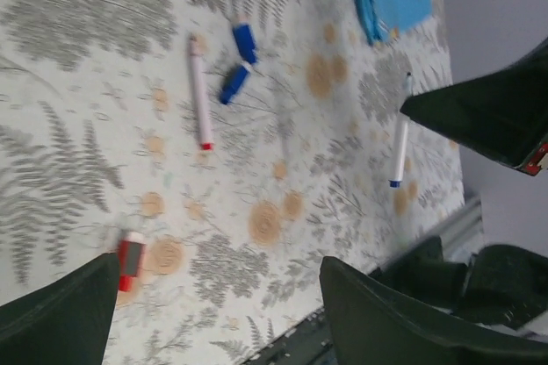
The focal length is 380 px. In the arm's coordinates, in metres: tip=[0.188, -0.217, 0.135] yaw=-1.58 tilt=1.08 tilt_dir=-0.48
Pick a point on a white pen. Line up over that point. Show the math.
White pen: at (198, 66)
Where the gripper would land: (96, 248)
Error right in the image ≈ 0.073 m
Error up in the image ≈ 0.137 m
Image right, in the arm's axes = (cos(yaw), sin(yaw)) = (cos(-1.58), sin(-1.58)) = (-0.009, -1.000)
Image up, in the arm's axes = (-sin(yaw), cos(yaw)) = (1.000, -0.009)
Move = error right × image right + error up × image up = 0.073 × (-0.009, -1.000) + 0.137 × (1.000, -0.009) = (0.136, -0.074) m
Goal = tip + move = (0.188, -0.217) + (0.136, -0.074) = (0.324, -0.291) m
Length of the move = √(0.136² + (-0.074)²) = 0.155 m
Lined up before moving (within 0.02 m)? 0.155 ≥ 0.02, so no
